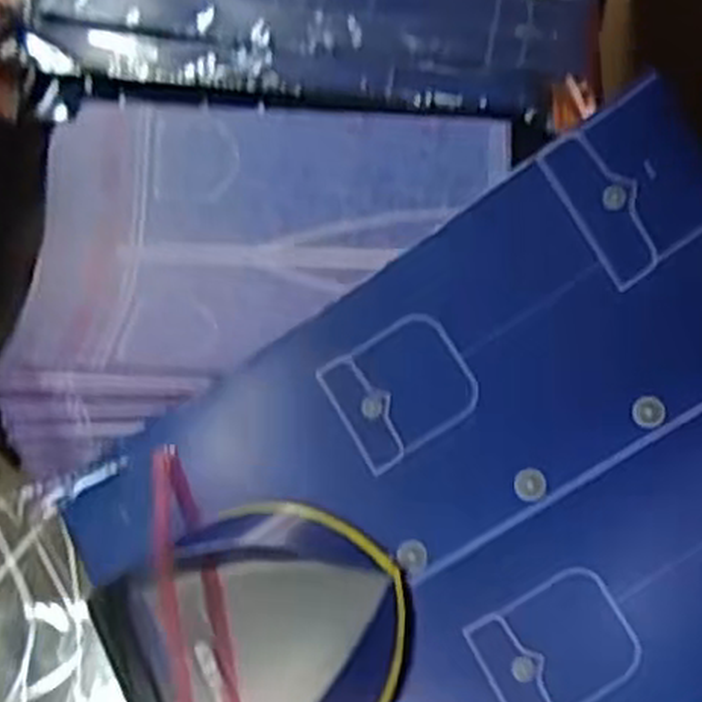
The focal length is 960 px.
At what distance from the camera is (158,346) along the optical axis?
610mm

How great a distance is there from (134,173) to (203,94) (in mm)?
74

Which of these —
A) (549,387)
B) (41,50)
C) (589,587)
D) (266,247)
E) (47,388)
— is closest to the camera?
(589,587)

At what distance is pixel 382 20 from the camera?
0.724 m

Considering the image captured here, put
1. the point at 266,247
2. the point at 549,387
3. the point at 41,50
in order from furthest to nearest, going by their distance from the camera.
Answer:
the point at 41,50, the point at 266,247, the point at 549,387

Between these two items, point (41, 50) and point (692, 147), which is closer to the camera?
point (692, 147)

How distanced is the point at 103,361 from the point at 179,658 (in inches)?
7.53

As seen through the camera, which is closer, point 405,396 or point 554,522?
point 554,522

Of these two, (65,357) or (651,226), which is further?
(65,357)

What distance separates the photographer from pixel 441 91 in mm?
706

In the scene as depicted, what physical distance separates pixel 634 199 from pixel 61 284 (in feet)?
1.187

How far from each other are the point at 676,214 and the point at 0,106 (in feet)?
1.644

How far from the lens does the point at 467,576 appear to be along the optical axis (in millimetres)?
460

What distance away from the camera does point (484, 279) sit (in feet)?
1.661

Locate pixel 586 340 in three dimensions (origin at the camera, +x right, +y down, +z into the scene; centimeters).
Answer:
(11.9, -0.6, 48.4)

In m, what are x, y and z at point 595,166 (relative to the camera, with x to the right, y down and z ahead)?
(0.122, -0.091, 0.485)

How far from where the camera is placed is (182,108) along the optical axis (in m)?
0.711

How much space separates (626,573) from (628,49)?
2.781 feet

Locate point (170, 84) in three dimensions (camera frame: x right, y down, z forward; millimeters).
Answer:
(-122, -183, 751)

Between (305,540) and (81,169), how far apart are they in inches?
13.45

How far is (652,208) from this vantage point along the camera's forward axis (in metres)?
0.475

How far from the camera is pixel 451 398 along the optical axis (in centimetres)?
49.9

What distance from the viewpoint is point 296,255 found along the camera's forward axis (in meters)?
0.656
